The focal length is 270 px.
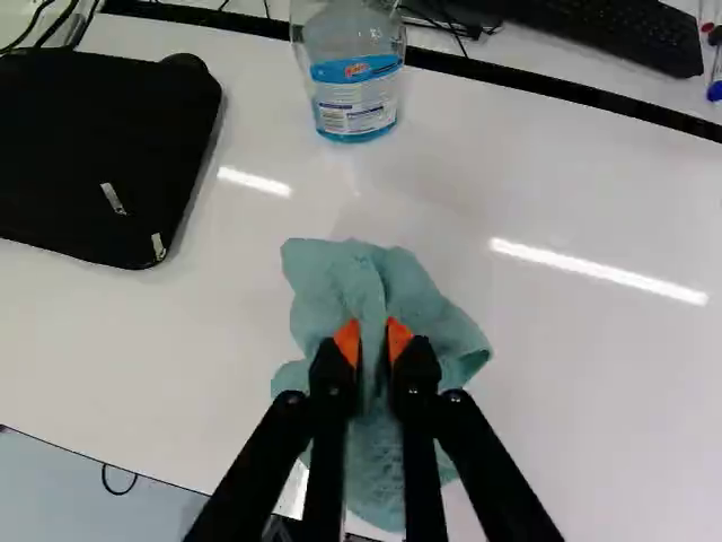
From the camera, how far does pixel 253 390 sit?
0.302 metres

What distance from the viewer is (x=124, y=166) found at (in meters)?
0.305

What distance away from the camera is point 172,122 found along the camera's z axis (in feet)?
1.035

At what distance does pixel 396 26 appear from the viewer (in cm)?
24.6

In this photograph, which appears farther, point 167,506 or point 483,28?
point 167,506

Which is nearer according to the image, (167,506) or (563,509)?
(563,509)

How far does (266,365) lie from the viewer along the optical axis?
306 millimetres

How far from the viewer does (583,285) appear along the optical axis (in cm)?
33.4

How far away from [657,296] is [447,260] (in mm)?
270

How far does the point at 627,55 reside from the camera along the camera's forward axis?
0.370 metres

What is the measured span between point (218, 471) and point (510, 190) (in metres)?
0.481

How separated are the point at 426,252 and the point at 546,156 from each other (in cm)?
21.1

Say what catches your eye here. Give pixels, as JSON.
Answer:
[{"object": "green towel", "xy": [322, 283]}]

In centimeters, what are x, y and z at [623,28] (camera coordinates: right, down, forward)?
(34.8, -34.7, 35.2)

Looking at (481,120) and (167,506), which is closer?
(481,120)

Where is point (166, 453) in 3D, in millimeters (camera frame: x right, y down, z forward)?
(-226, 191, 292)

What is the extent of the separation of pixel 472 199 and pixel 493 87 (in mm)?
170

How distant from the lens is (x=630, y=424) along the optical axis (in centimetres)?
30.9
